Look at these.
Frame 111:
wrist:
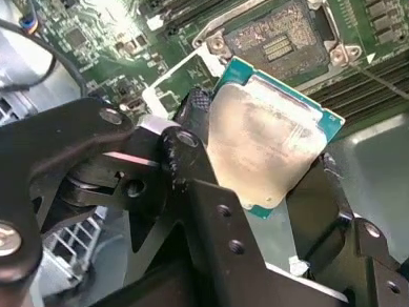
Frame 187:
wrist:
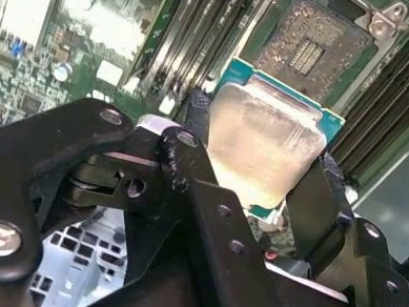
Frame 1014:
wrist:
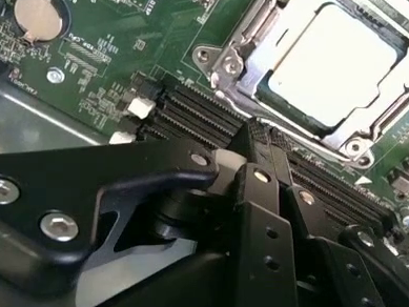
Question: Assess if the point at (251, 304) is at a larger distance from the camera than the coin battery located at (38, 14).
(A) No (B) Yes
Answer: A

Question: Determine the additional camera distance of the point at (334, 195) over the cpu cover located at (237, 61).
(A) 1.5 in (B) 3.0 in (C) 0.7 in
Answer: A

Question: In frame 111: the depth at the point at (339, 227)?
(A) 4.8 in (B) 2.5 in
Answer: A

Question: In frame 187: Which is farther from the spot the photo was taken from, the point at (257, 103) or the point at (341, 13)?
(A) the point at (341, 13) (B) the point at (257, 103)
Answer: A

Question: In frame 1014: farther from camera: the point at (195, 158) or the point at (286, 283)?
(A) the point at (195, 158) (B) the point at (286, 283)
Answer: A

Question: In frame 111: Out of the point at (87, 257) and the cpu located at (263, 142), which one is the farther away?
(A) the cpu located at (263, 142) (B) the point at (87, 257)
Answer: B

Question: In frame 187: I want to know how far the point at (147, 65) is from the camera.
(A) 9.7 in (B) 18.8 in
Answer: A

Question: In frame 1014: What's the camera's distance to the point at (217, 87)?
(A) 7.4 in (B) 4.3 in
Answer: A

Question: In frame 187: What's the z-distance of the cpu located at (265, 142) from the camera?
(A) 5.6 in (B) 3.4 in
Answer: A

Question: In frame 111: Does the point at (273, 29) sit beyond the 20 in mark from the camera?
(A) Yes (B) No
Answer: B

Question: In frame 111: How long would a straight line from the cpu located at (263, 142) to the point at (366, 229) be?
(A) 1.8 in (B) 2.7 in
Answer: A

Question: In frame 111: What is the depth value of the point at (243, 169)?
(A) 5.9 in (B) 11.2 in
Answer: A

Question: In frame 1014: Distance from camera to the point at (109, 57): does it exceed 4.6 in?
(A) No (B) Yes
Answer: B

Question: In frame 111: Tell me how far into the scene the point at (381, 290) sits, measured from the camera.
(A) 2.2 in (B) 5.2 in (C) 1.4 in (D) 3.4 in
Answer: D

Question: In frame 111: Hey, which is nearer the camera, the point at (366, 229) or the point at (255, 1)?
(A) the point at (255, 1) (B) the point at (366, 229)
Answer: B

